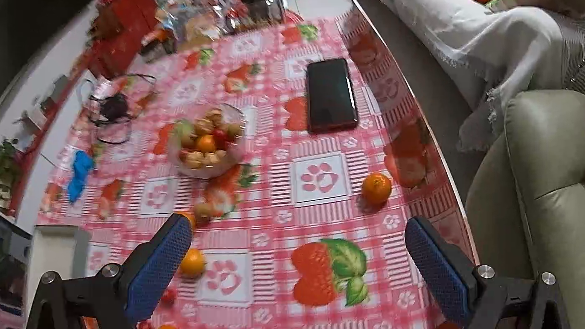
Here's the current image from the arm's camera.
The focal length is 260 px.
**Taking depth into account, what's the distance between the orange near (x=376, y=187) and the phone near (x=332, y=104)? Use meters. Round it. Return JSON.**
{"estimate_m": 0.16}

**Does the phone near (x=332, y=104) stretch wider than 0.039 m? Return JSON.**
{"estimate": true}

